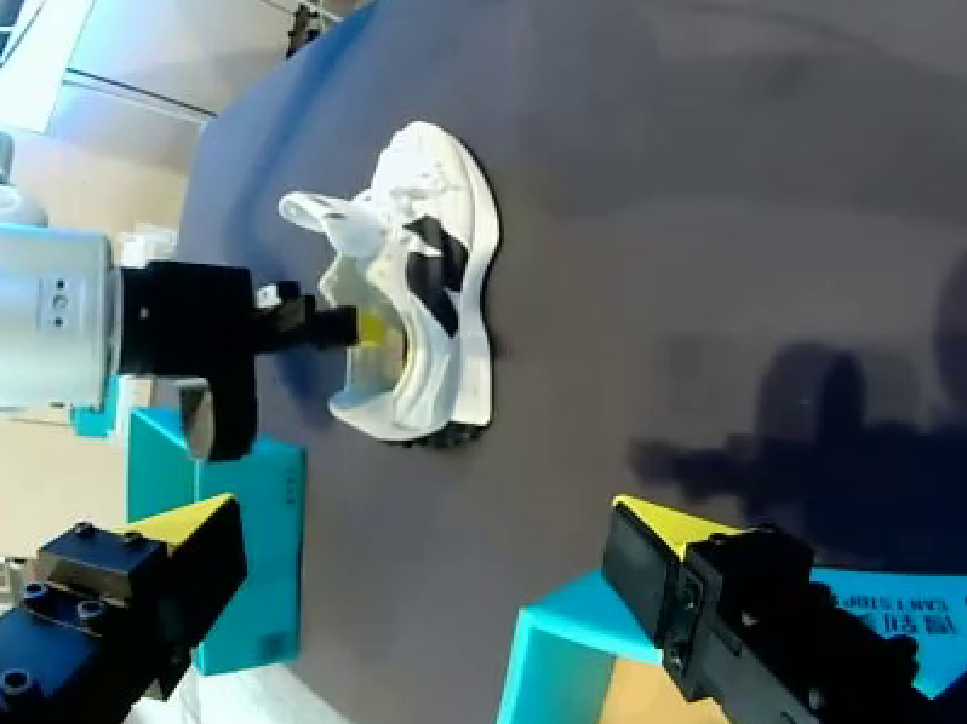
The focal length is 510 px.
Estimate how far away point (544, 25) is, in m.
0.431
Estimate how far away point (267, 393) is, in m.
0.678
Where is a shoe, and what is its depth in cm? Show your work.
Location: (418, 238)
Endpoints: (377, 165), (447, 442)
Apparent size = sqrt((447 - 377)^2 + (442 - 165)^2) = 286 px
Actual size: about 24.6 cm
Depth = focal length * actual size / apparent size = 510 * 24.6 / 286 = 43.9 cm
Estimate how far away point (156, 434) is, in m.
0.773
